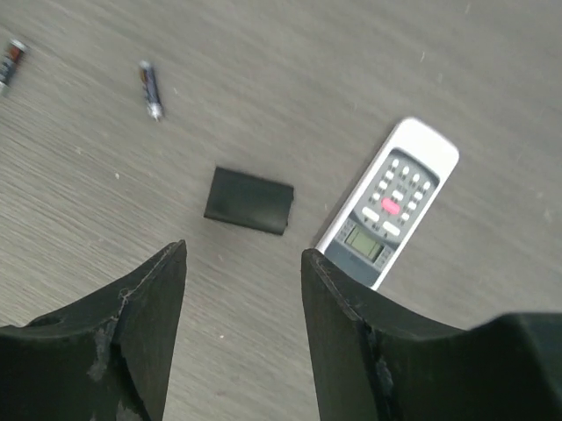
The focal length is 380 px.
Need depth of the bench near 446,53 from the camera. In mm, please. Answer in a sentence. The depth is 319mm.
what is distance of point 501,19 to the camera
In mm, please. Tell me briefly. Maybe 327mm.
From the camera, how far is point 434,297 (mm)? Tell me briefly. 308mm from the camera.
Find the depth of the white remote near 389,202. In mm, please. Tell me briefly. About 288mm.
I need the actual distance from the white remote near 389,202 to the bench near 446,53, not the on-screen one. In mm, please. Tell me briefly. Best guess: 137mm.
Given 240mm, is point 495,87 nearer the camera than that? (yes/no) no
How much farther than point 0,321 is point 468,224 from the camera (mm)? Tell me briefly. Estimated 56mm.
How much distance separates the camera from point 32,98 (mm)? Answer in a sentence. That's 269mm.
